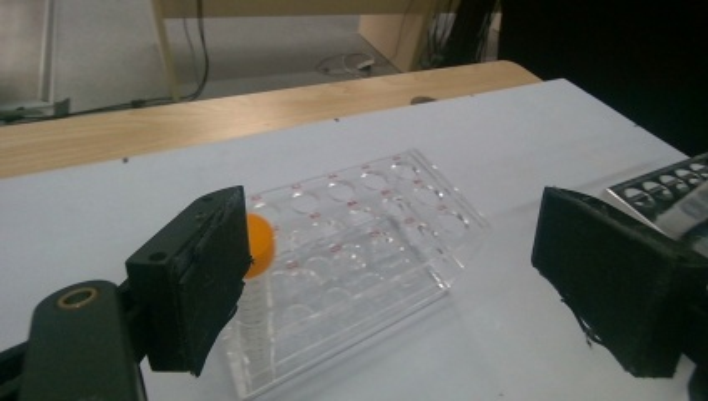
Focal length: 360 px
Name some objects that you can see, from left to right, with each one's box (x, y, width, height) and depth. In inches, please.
- clear plastic well plate: [222, 150, 266, 249], 7.5 in
- clear tube with orange cap: [237, 214, 39, 169], 5.9 in

